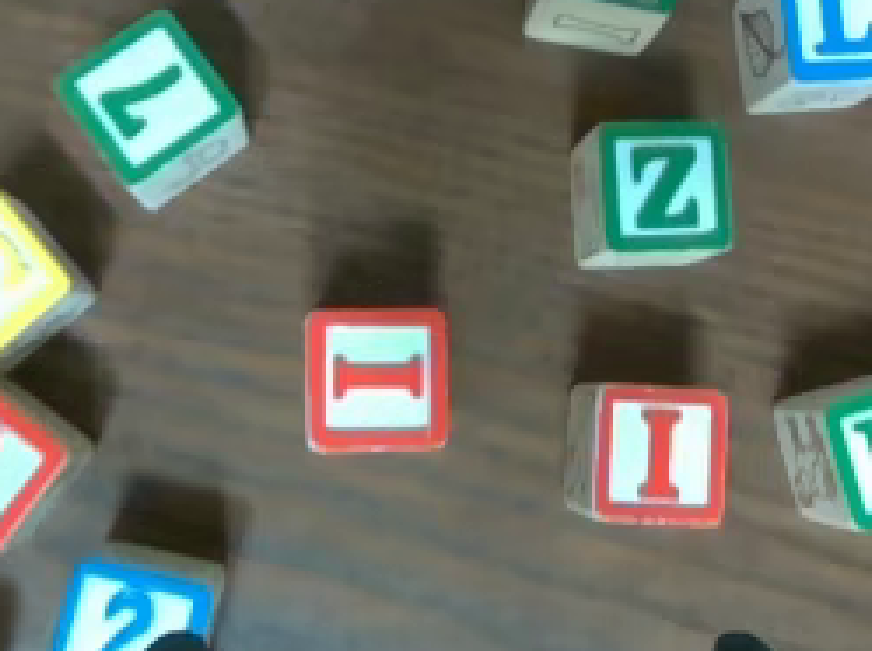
Please work out how wide the red-bordered cube at <379, 407> is. Answer: Approximately 30 millimeters.
Compute the depth of the red-bordered cube at <379, 407> in camera coordinates. Answer: Approximately 245 millimeters.
